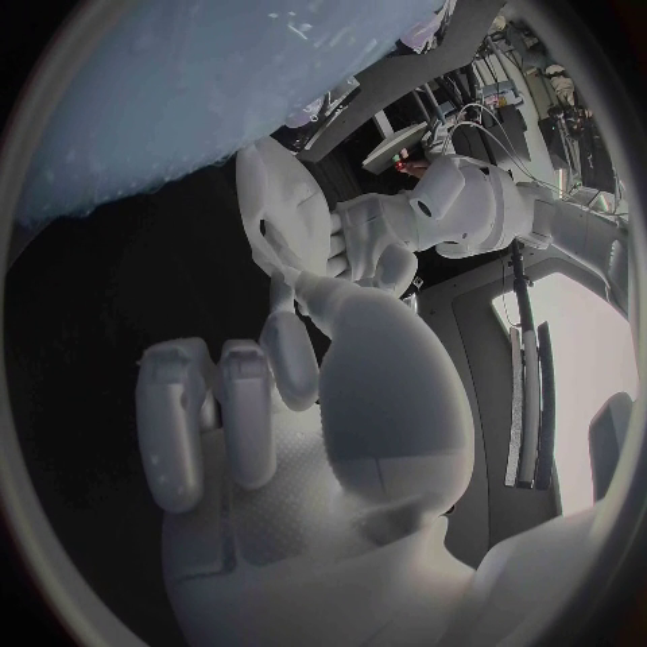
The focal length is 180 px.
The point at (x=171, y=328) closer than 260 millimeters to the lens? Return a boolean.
false
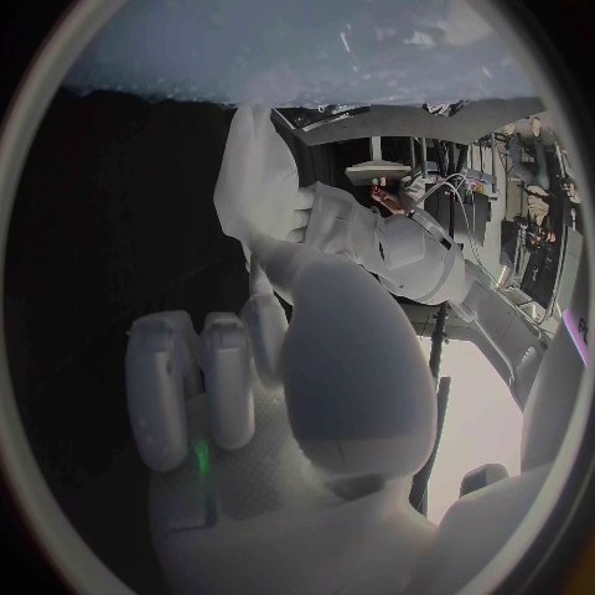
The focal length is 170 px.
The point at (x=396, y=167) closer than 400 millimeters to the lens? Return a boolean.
false
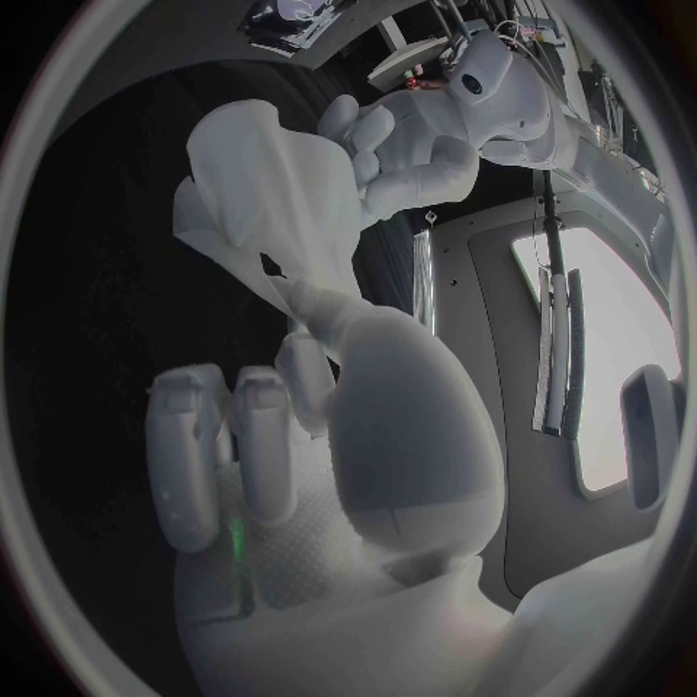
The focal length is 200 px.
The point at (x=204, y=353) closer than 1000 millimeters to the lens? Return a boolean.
true
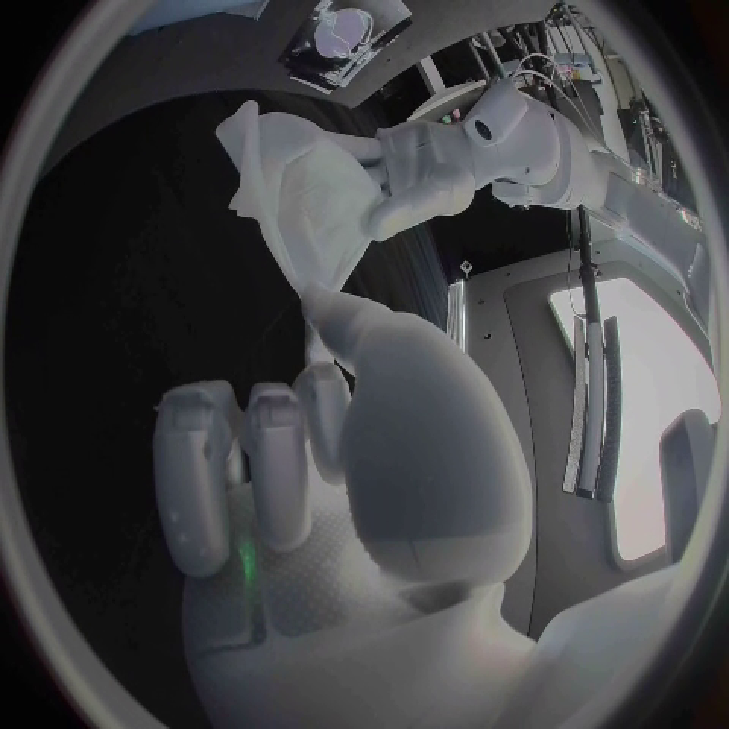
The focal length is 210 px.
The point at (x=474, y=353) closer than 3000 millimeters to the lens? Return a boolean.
true
